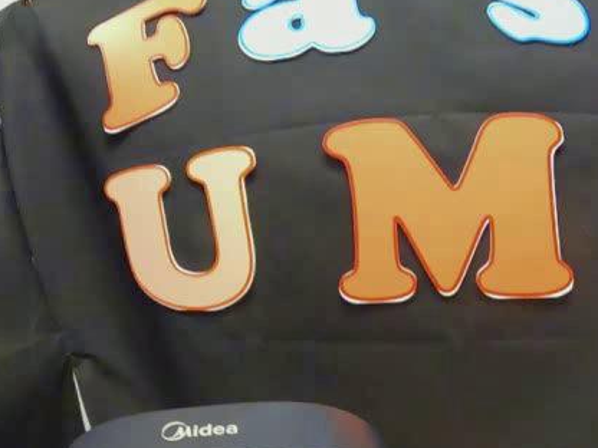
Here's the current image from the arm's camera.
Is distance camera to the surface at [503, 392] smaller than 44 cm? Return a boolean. false
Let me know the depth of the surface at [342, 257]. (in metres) 0.734 m
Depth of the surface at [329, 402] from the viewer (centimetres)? 73.7 cm
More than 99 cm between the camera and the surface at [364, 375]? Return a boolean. false
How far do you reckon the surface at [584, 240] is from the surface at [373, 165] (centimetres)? 34.2 cm
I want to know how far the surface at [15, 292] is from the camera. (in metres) 0.878 m
